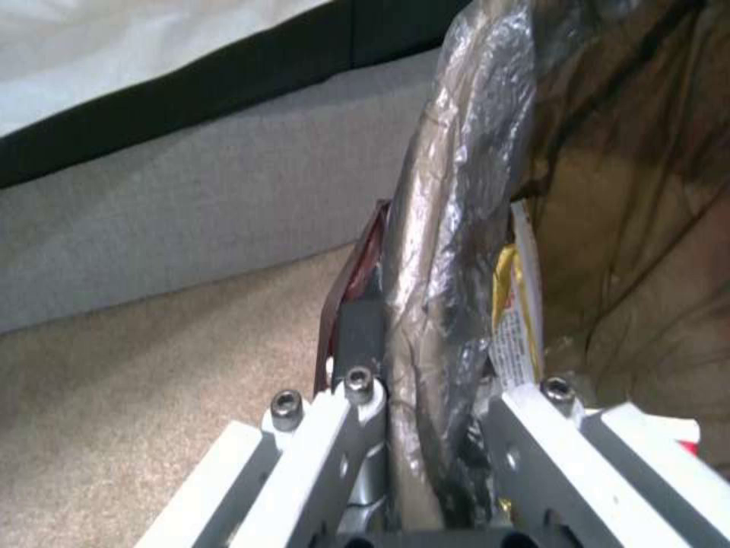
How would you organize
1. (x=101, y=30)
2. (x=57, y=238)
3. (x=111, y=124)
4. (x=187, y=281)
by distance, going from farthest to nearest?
(x=187, y=281) → (x=57, y=238) → (x=111, y=124) → (x=101, y=30)

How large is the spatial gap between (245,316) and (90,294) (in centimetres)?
17.1

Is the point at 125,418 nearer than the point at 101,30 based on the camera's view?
No

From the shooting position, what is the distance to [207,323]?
0.446 m

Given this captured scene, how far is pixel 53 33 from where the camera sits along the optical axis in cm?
22.4

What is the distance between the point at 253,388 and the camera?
1.344 ft

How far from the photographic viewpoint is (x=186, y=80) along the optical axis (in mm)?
326

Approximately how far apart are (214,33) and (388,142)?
241 mm

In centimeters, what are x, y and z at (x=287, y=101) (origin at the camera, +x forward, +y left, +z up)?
(39.9, 8.1, 14.2)

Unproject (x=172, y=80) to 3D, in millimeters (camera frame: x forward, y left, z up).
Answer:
(316, 164, 127)

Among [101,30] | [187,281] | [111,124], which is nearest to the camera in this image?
[101,30]

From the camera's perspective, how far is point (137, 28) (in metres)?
0.250

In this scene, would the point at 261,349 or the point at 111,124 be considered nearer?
the point at 111,124

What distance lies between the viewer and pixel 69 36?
0.231 meters

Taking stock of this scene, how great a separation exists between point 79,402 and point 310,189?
0.297 metres

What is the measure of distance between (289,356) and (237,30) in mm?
261

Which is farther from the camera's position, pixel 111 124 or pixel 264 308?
pixel 264 308

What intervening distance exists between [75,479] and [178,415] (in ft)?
0.302

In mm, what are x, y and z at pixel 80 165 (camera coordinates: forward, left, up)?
(334, 258, 77)

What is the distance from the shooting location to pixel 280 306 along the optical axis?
47.2cm

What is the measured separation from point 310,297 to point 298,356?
6.9 cm

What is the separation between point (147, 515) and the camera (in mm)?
336

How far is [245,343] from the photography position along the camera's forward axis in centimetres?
43.9
